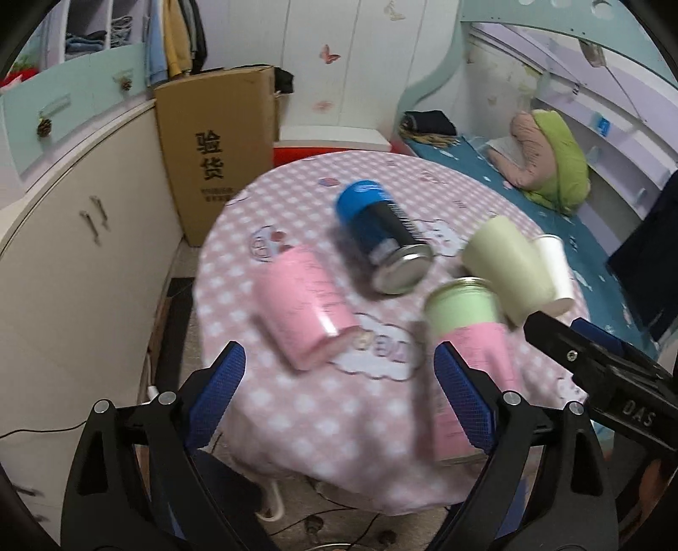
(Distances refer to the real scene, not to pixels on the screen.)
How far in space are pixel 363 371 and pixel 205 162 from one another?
1023 millimetres

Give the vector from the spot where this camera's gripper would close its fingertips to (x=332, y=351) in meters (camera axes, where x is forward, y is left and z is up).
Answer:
(0.052, 0.005, -0.022)

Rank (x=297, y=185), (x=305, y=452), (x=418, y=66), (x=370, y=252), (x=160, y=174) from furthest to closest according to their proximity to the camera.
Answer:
(x=418, y=66), (x=160, y=174), (x=297, y=185), (x=370, y=252), (x=305, y=452)

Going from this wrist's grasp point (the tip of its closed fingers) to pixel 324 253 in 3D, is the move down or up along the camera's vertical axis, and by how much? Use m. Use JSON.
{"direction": "up", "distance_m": 0.055}

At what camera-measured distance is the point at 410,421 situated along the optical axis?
0.556 feet

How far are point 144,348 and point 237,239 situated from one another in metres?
0.84

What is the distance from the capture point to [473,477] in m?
0.14

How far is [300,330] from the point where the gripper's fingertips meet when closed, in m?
0.04

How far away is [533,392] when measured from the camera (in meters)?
0.18

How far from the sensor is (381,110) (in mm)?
1452

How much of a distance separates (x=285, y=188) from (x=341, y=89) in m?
1.39

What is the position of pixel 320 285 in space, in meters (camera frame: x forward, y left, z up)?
(0.173, 0.013, -0.008)

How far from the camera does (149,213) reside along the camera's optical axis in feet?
2.58

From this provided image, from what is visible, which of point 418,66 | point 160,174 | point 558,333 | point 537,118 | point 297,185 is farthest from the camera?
point 418,66

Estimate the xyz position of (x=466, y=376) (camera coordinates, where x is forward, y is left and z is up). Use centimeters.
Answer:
(8.2, -4.6, -3.8)

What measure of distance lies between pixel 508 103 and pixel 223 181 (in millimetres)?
2032

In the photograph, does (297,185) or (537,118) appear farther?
(537,118)

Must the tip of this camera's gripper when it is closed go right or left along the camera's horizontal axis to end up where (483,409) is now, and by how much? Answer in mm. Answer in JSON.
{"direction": "right", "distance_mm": 46}

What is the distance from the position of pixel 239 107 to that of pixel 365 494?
103.2 cm

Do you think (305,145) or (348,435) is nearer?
(348,435)

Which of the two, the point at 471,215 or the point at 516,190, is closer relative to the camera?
the point at 471,215

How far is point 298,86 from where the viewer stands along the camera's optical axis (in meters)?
1.27

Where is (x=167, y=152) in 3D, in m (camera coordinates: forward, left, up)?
(0.801, 0.698, 0.484)

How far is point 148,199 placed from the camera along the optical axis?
76.4 cm

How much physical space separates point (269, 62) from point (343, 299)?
1602 millimetres

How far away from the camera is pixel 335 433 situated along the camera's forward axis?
160 millimetres

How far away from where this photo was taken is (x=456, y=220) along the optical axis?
0.36m
